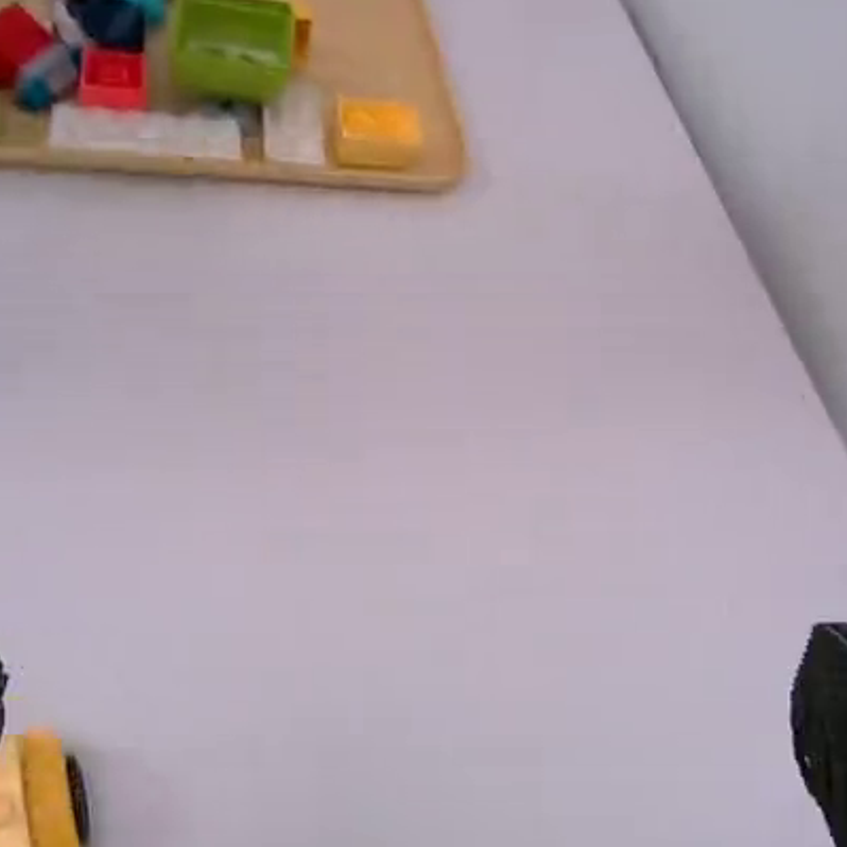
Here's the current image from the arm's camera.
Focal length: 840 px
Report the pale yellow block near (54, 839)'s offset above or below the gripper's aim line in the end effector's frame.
Down by 0.153m
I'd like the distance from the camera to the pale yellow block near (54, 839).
0.238m
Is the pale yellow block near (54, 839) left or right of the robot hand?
Left
